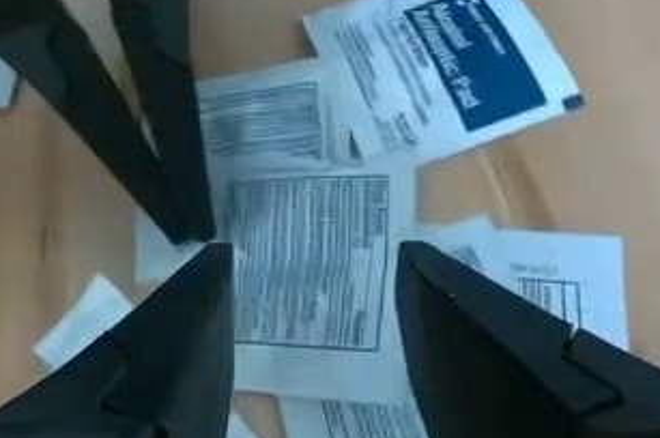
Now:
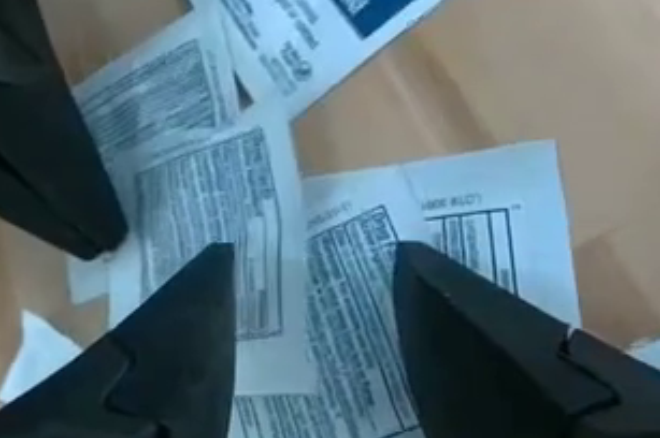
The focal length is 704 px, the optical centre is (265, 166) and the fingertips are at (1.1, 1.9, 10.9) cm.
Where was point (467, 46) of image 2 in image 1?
[554, 164]
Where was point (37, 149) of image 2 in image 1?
[179, 132]
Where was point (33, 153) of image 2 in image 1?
[174, 134]
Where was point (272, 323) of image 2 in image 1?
[368, 341]
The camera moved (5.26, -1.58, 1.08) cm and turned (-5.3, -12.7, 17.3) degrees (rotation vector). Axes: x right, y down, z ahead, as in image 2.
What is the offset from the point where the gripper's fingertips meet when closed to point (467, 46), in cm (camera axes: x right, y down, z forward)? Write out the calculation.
Same point in image 1: (554, 164)
Lens distortion: small
Without the rotation = (554, 164) rotated by (5.3, 12.7, -17.3) degrees = (734, -29)
Shift in x = 734 − 467 = 267 px
Pixels from centre = 734 − 265 = 469 px
Depth = (focal length × move right − pixels from centre × move ahead) ÷ shift = (704 × 5.26 − 469 × 1.08) ÷ 267 = (3703.04 − 506.52) ÷ 267 = 3196.52 ÷ 267 = 12.0 cm
Right of the camera = (x − centre x) × depth ÷ focal length = (467 − 265) × 12.0 ÷ 704 = 3.4 cm
Down from the camera = (y − centre y) × depth ÷ focal length = (46 − 166) × 12.0 ÷ 704 = -2.0 cm
Offset = (right, down, depth) − fingertips = (3.4, -2.0, 12.0) − (1.1, 1.9, 10.9) = (2.3, -3.9, 1.1) cm
Would closing now pinch that exact spot? no
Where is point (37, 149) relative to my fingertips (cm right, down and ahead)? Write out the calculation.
Same point in image 1: (179, 132)
Lens distortion: small
Without the rotation = (179, 132) rotated by (5.3, 12.7, -17.3) degrees = (317, 71)
Shift in x = 317 − 37 = 280 px
Pixels from centre = 317 − 265 = 52 px
Depth = (focal length × move right − pixels from centre × move ahead) ÷ shift = (704 × 5.26 − 52 × 1.08) ÷ 280 = (3703.04 − 56.16) ÷ 280 = 3646.88 ÷ 280 = 13.0 cm
Right of the camera = (x − centre x) × depth ÷ focal length = (37 − 265) × 13.0 ÷ 704 = -4.2 cm
Down from the camera = (y − centre y) × depth ÷ focal length = (149 − 166) × 13.0 ÷ 704 = -0.3 cm
Offset = (right, down, depth) − fingertips = (-4.2, -0.3, 13.0) − (1.1, 1.9, 10.9) = (-5.3, -2.2, 2.1) cm
Would closing now pinch that exact spot? no
